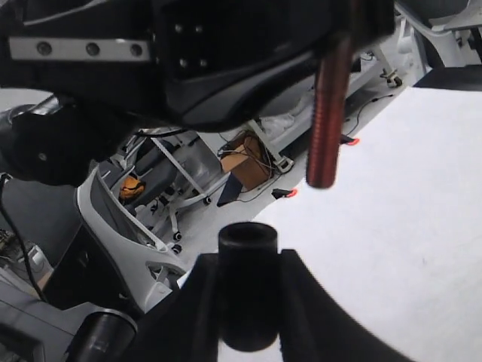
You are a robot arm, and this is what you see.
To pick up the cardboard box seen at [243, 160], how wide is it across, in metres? That'd be about 0.287 metres.
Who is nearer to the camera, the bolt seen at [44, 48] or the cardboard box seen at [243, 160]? The bolt is the nearer one.
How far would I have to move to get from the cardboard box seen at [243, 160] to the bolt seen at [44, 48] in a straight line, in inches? Straight line: 94.7 inches.
